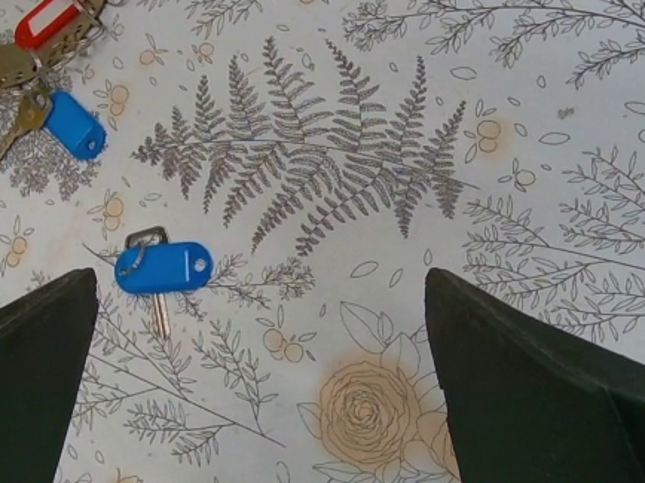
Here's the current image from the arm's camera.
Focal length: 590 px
**Question:** What's the depth of the spot at x=183, y=248 in this frame? Measure in cm.
**Answer:** 26.6 cm

**Question:** From the camera, how far is the spot at x=23, y=345? Measure in cm.
**Answer:** 10.1 cm

**Question:** How far apart are the spot at x=260, y=375 and the spot at x=26, y=201 in real space, point to point? Measure in cm.
**Answer:** 16.0 cm

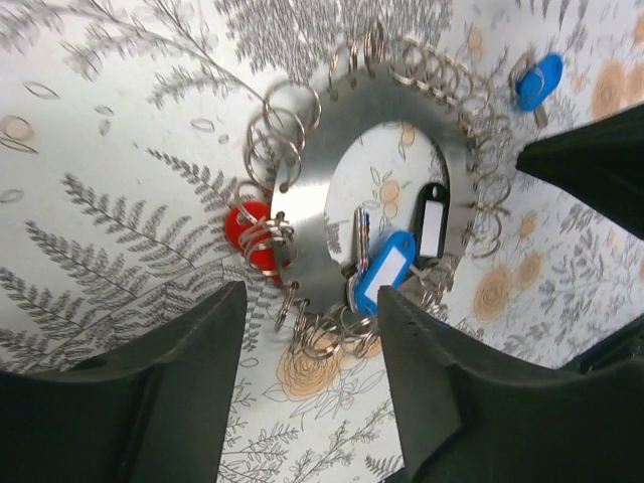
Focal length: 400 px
**Question:** What's the depth of the spot at x=135, y=110 in this frame? Measure in cm.
**Answer:** 13.7 cm

**Question:** From the camera, how far is the spot at x=152, y=159? Measure in cm.
**Answer:** 14.4 cm

**Question:** How far apart are the spot at x=117, y=362 and the spot at x=152, y=159 in real space, point to point? Measure in cm.
**Answer:** 9.1 cm

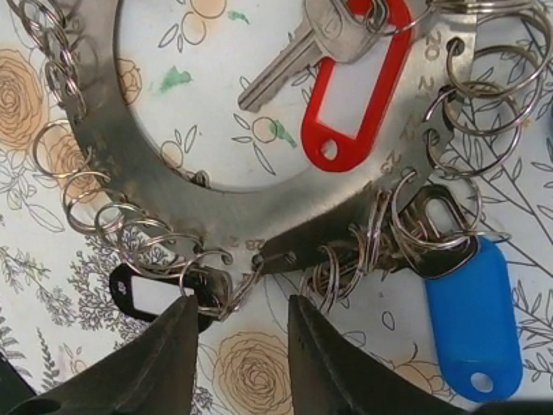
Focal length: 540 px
**Question:** What's the depth of the spot at x=33, y=152 in this frame? Measure in cm.
**Answer:** 19.6 cm

**Question:** From the camera, how far is the spot at x=67, y=373? Measure in cm.
**Answer:** 23.4 cm

**Question:** How far apart are the spot at x=134, y=53 and the spot at x=67, y=373 in real space, point to point? Measure in cm.
**Answer:** 14.5 cm

